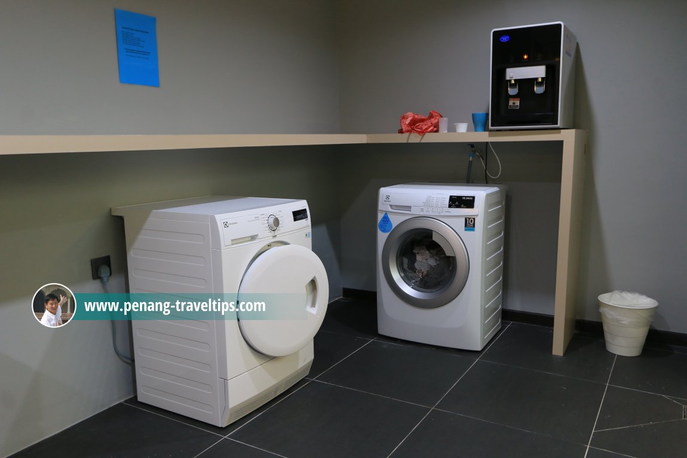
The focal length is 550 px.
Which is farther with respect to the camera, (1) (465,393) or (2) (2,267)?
(1) (465,393)

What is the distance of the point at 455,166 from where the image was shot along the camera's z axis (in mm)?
3371

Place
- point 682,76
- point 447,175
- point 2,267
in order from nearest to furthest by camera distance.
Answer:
point 2,267 → point 682,76 → point 447,175

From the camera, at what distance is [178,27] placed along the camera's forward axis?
249 centimetres

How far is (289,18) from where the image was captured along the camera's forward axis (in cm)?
323

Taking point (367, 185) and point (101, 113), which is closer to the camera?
point (101, 113)

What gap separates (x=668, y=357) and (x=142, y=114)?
110 inches

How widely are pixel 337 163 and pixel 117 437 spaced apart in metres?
2.24

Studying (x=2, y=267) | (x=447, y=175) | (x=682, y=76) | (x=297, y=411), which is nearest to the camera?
(x=2, y=267)

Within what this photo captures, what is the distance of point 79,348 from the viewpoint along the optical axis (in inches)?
86.0

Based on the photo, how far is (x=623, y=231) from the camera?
9.75 ft

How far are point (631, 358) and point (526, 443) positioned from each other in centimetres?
109

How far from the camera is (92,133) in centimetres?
215

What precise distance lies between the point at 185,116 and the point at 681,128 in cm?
245

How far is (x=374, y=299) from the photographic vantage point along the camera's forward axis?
3779 mm

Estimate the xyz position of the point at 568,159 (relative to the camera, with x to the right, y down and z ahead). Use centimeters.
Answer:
(106, -33, 260)

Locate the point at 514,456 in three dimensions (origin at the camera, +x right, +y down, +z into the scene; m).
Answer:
(0.60, 0.80, 1.93)

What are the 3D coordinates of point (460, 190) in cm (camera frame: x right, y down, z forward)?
(59, -19, 277)

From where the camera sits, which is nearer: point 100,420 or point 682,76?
point 100,420

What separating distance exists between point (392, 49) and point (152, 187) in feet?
6.06

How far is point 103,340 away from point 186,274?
52 centimetres

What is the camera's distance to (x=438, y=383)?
2525 millimetres

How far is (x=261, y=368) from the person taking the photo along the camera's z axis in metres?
2.25
